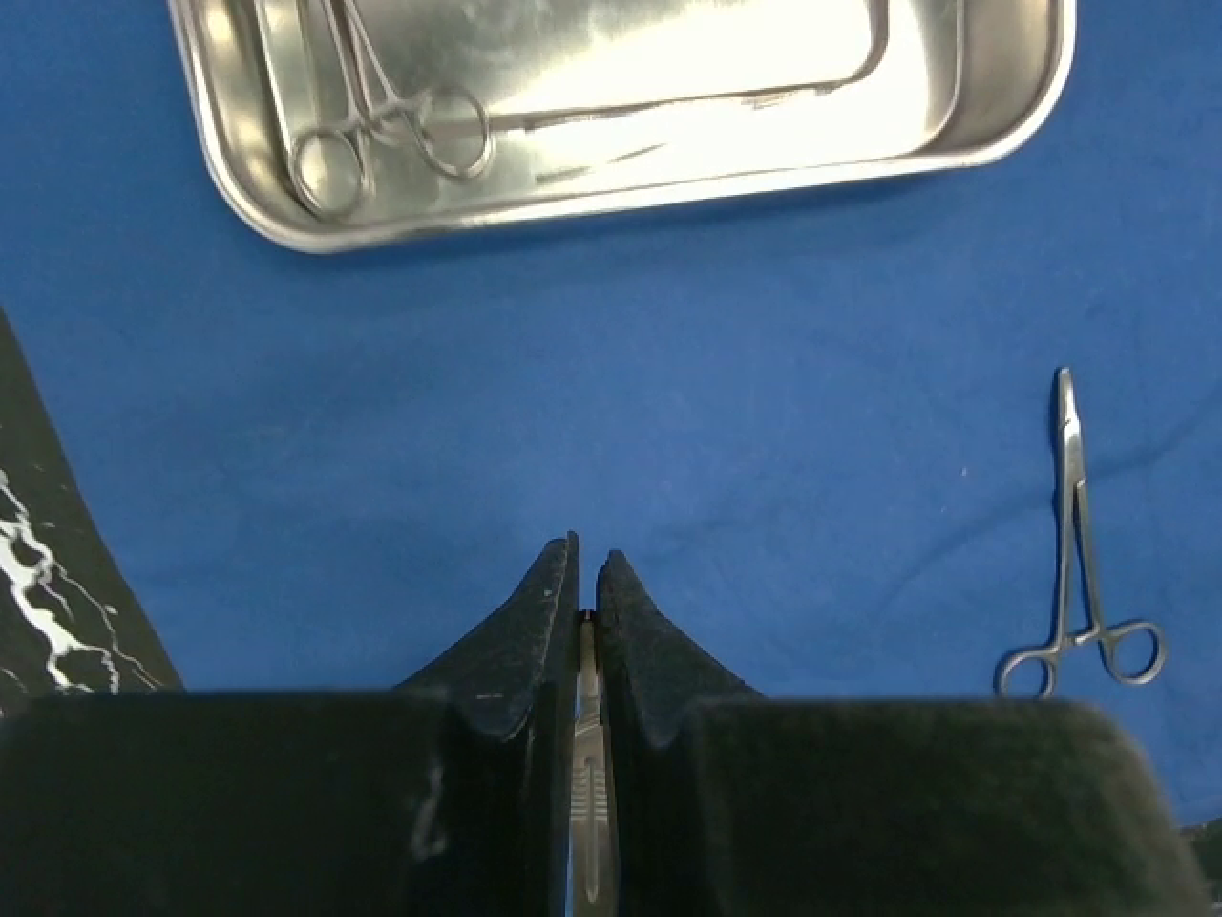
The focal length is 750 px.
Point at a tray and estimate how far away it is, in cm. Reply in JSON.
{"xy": [482, 113], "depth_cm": 23.8}
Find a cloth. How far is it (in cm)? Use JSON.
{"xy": [778, 400], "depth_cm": 26.5}
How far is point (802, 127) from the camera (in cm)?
24.5
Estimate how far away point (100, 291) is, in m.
0.241
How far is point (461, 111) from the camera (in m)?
0.238
